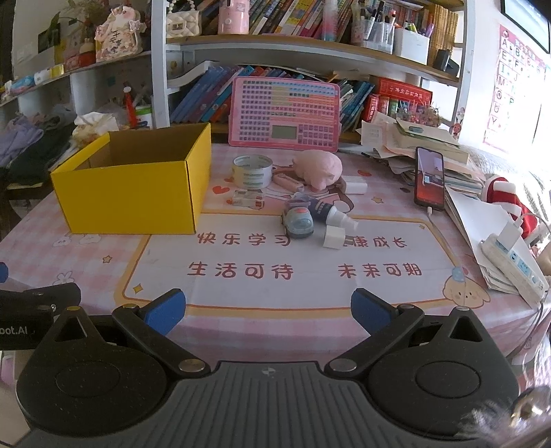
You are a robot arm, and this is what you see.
<question>I'd like the distance from the camera to point (208,47). [mm]</question>
<answer>662 mm</answer>
<question>Is point (155,83) out past 300 mm from the camera? Write 1 for yes and 0 for no.</question>
<answer>1</answer>
<question>Next, the distance between point (155,83) and point (208,47). [mm]</question>
<answer>213 mm</answer>
<question>Depth reading at point (295,328)? [mm]</question>
<answer>261 mm</answer>
<question>How far from the camera would you say point (341,198) is? [mm]</question>
<answer>491 mm</answer>
